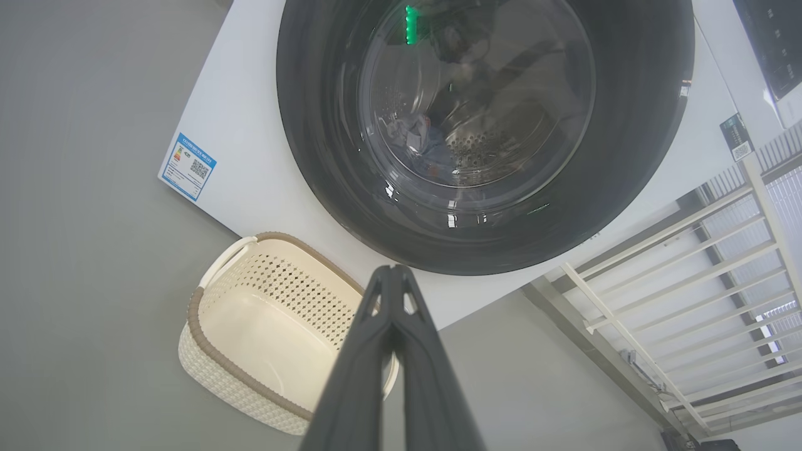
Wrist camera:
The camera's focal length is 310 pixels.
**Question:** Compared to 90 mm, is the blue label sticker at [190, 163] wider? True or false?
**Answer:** False.

